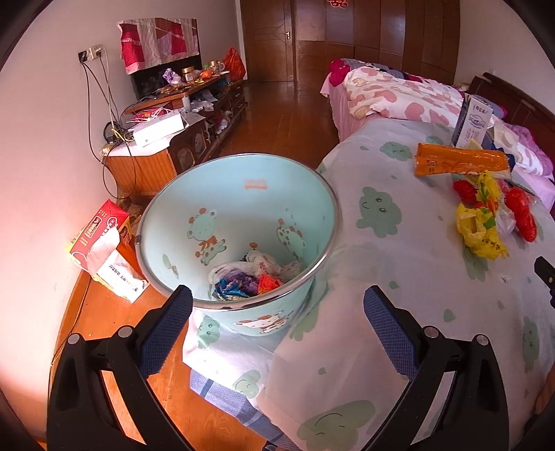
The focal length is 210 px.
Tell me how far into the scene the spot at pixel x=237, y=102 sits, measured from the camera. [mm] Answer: 1693
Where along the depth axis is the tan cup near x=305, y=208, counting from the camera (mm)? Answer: no tan cup visible
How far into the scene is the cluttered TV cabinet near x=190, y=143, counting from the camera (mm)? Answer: 1030
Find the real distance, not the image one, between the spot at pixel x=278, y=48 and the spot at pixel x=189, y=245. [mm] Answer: 3836
